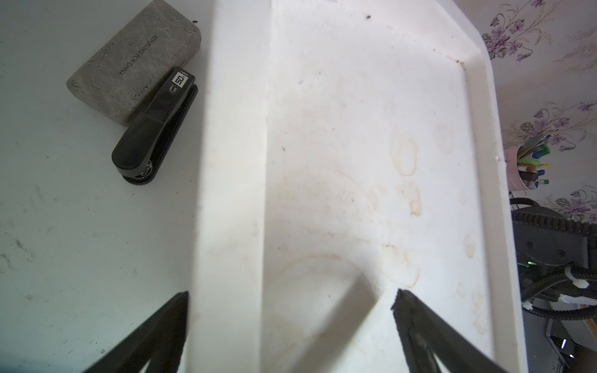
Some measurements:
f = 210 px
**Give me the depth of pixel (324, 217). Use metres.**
0.097 m

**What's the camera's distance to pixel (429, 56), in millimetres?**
140 mm

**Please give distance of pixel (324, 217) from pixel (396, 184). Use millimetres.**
50 mm

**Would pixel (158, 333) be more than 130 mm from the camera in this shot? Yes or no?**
No

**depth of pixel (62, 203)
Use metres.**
0.241 m

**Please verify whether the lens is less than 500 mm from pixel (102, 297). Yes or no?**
Yes

